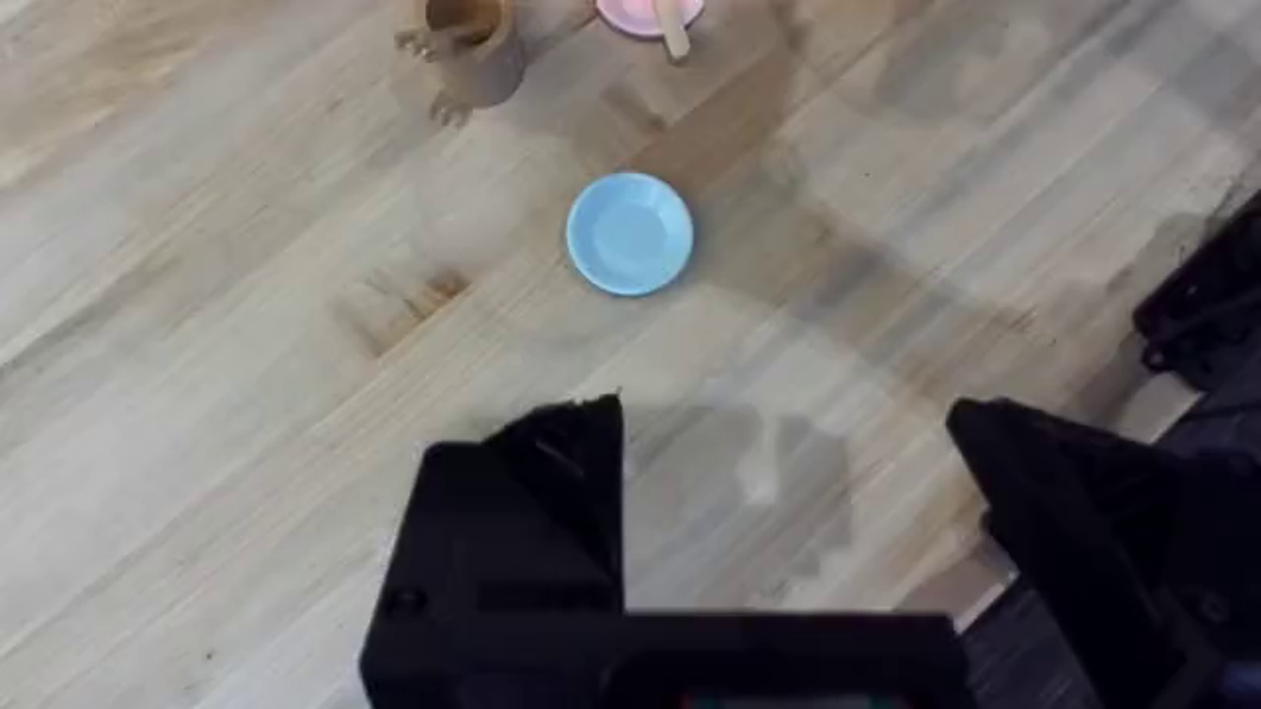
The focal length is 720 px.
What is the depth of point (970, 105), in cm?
48.5
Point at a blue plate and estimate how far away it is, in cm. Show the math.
Pixel: (627, 229)
Edge pixels: (568, 233), (692, 233)
Size in the image = 692 − 568 = 124 px
Physical size ≈ 7.8 cm
Distance = focal length × physical size ÷ size in the image = 720 × 7.8 ÷ 124 = 45.3 cm
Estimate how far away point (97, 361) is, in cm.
42.7
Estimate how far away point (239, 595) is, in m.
0.41
